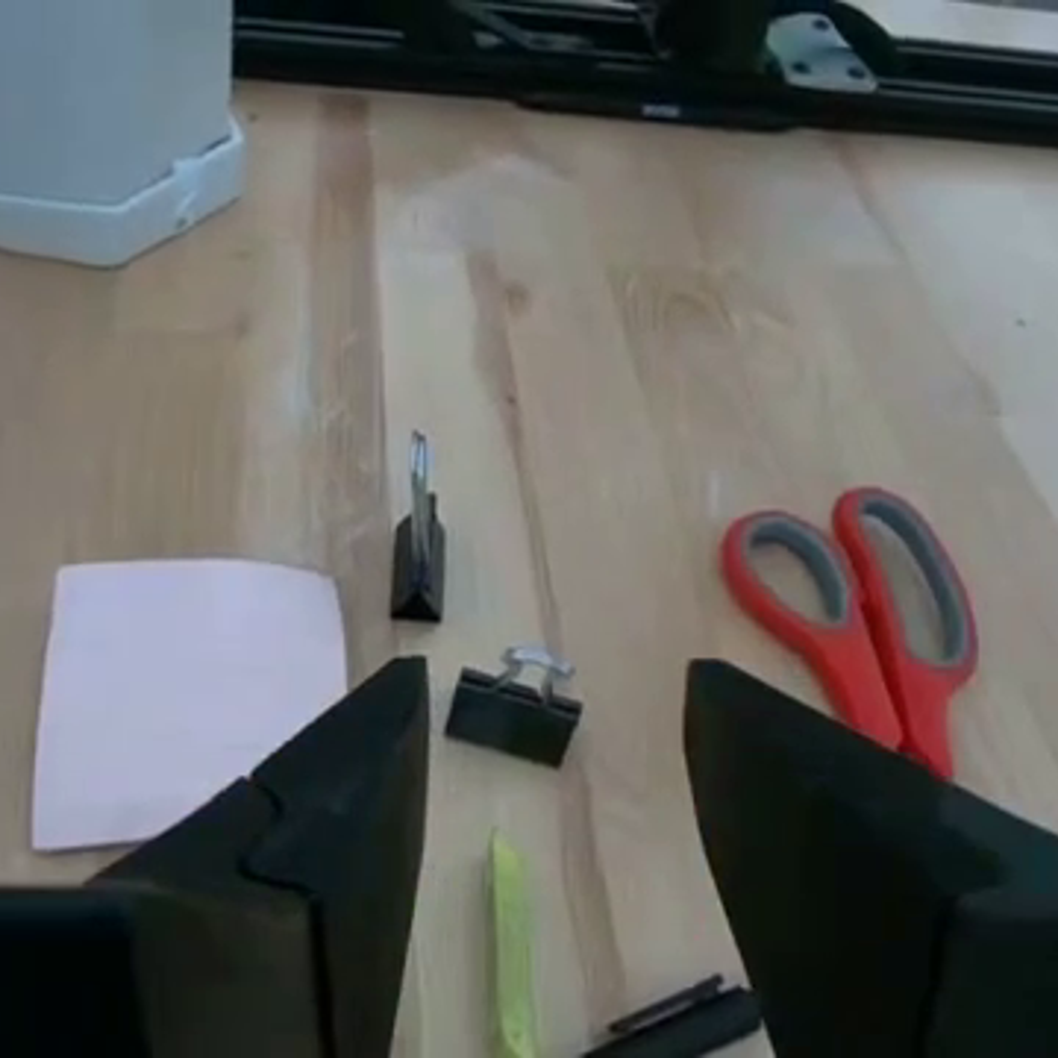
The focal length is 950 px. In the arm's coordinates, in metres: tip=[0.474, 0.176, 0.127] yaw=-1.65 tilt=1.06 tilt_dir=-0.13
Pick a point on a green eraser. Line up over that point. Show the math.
Green eraser: at (512, 985)
Going straight down, the gripper lands at: (457, 996)
Gap right in the picture ≈ 0.013 m
Gap up in the picture ≈ 0.002 m
Picture right, in the arm's axes = (cos(yaw), sin(yaw)) = (cos(-1.65), sin(-1.65)) = (-0.079, -0.997)
Picture up, in the arm's axes = (-sin(yaw), cos(yaw)) = (0.997, -0.079)
Move = gap right * picture right + gap up * picture up = 0.013 * (-0.079, -0.997) + 0.002 * (0.997, -0.079) = (0.001, -0.013) m
New position = tip + move = (0.474, 0.176) + (0.001, -0.013) = (0.475, 0.163) m
Distance to move = sqrt(0.001^2 + (-0.013)^2) = 0.013 m
Already lined up (within 0.02 m)? 0.013 < 0.02, so yes
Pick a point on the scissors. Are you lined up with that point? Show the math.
Scissors: at (891, 689)
Going straight down, the gripper lands at: (457, 996)
Gap right in the picture ≈ 0.125 m
Gap up in the picture ≈ 0.084 m
Picture right, in the arm's axes = (cos(yaw), sin(yaw)) = (cos(-1.65), sin(-1.65)) = (-0.079, -0.997)
Picture up, in the arm's axes = (-sin(yaw), cos(yaw)) = (0.997, -0.079)
Move = gap right * picture right + gap up * picture up = 0.125 * (-0.079, -0.997) + 0.084 * (0.997, -0.079) = (0.074, -0.131) m
New position = tip + move = (0.474, 0.176) + (0.074, -0.131) = (0.548, 0.045) m
Distance to move = sqrt(0.074^2 + (-0.131)^2) = 0.150 m
Lined up (within 0.02 m)? 0.150 >= 0.02, so no
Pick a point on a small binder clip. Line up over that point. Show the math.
Small binder clip: at (512, 718)
Going straight down, the gripper lands at: (457, 996)
Gap right in the picture ≈ 0.013 m
Gap up in the picture ≈ 0.063 m
Picture right, in the arm's axes = (cos(yaw), sin(yaw)) = (cos(-1.65), sin(-1.65)) = (-0.079, -0.997)
Picture up, in the arm's axes = (-sin(yaw), cos(yaw)) = (0.997, -0.079)
Move = gap right * picture right + gap up * picture up = 0.013 * (-0.079, -0.997) + 0.063 * (0.997, -0.079) = (0.062, -0.018) m
New position = tip + move = (0.474, 0.176) + (0.062, -0.018) = (0.536, 0.158) m
Distance to move = sqrt(0.062^2 + (-0.018)^2) = 0.065 m
Already lined up (within 0.02 m)? 0.065 >= 0.02, so no
